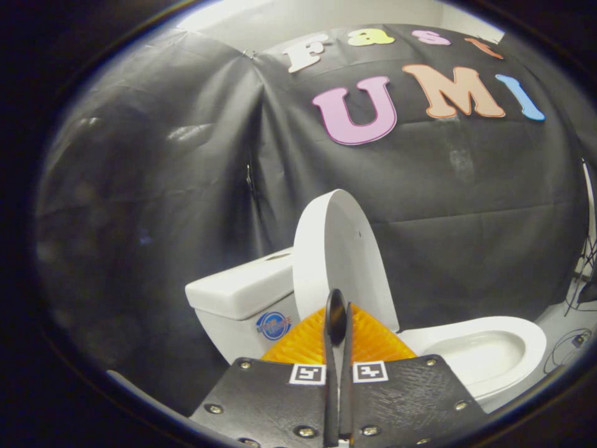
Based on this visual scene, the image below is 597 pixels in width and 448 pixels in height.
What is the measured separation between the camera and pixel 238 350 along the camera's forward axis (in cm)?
19.3

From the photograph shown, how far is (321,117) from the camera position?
2.423 ft

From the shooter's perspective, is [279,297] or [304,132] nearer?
[279,297]

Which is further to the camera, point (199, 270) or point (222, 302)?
point (199, 270)

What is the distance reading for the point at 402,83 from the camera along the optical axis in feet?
1.726

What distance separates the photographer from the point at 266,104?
2.640 feet

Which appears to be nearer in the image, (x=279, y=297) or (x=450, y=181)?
(x=279, y=297)

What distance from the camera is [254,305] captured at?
0.185 metres

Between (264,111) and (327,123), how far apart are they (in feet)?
1.003

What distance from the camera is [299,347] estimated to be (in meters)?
0.087

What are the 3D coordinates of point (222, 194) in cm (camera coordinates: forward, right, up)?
(59.1, -23.6, 10.3)

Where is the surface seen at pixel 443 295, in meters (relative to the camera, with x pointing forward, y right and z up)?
(0.540, 0.493, -0.288)

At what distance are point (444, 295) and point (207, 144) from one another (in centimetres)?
100.2

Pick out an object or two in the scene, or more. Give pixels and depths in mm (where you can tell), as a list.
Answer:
- pale floor (558,323)
- black cloth wall (465,205): 491 mm

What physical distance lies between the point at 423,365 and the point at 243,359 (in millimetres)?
77

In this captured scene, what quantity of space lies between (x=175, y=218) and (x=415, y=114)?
85.6cm

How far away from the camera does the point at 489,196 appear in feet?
1.446

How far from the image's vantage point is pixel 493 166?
1.368ft
